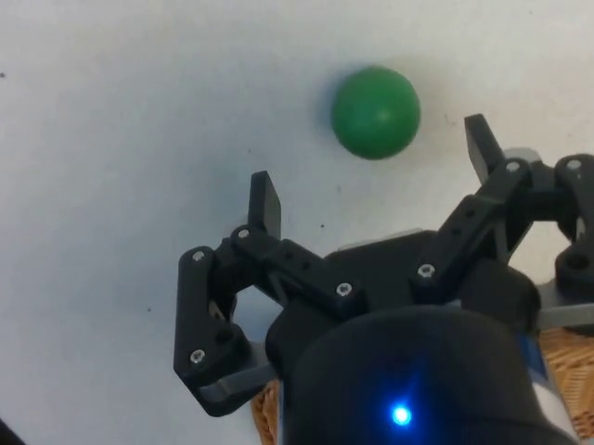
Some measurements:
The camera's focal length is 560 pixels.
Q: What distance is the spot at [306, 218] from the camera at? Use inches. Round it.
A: The camera is 14 inches from the spot at [306, 218].
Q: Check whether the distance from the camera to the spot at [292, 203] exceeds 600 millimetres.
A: No
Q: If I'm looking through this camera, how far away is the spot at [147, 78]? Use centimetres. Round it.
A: Roughly 28 centimetres from the viewpoint.
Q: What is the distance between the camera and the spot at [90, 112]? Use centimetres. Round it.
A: That's 30 centimetres.
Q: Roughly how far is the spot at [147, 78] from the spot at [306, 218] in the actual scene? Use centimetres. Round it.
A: Somewhere around 12 centimetres.
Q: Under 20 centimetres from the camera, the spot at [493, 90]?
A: No
